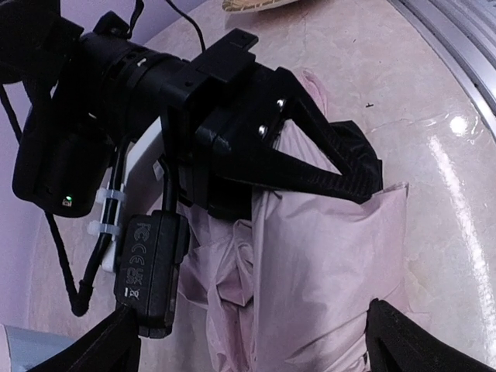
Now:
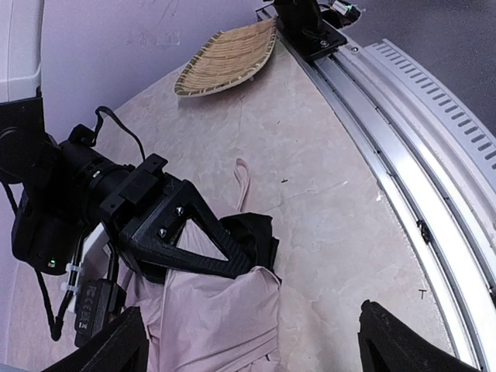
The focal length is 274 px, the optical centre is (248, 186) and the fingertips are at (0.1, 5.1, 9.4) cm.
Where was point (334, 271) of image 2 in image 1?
[437, 222]
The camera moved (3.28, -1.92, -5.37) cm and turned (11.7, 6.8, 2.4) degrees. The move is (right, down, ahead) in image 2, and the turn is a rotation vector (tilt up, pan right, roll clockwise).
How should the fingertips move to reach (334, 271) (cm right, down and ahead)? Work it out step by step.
In image 1: (437, 222)
Lens distortion: too large to triangulate
Estimated depth ≈ 19.6 cm
Right of the camera ≈ 6.6 cm
Down from the camera ≈ 6.5 cm
From the fingertips = (right, down, depth) - fingertips = (6.6, 6.5, 19.6) - (0.1, 5.1, 9.4) = (6.5, 1.4, 10.2) cm
Is that point where the fingertips would close? no
